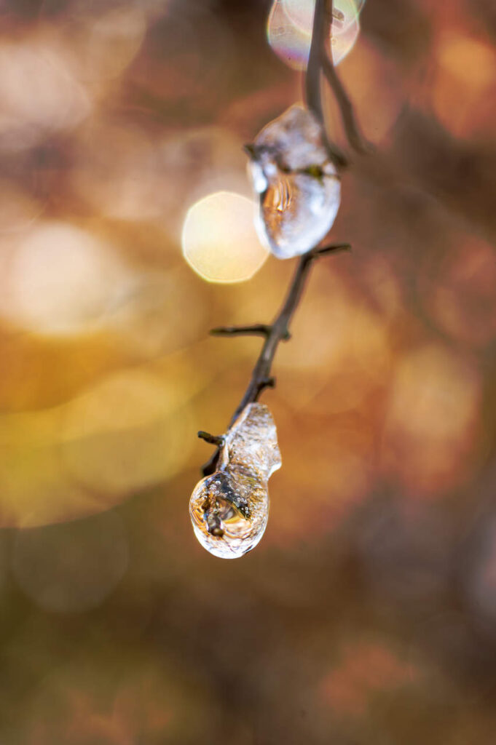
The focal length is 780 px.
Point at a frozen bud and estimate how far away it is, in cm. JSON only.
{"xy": [237, 487], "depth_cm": 7.9}
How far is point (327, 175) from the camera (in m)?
0.10
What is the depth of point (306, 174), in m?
0.09
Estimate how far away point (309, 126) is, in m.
0.10
